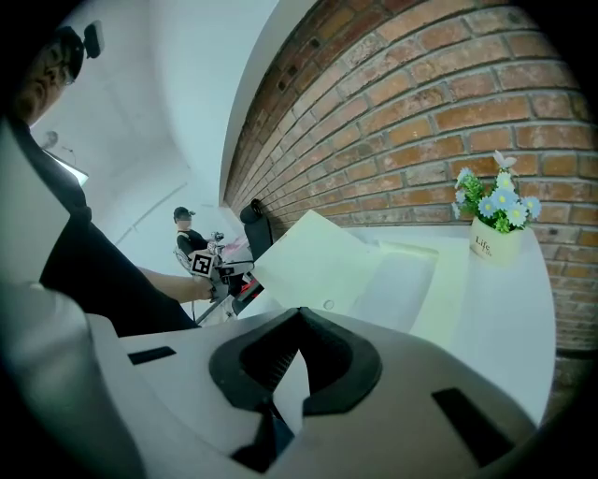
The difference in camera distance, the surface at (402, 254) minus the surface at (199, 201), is -182.9 cm.
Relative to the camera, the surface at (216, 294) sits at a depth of 39.2 cm.
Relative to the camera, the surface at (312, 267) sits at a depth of 42.1 cm.
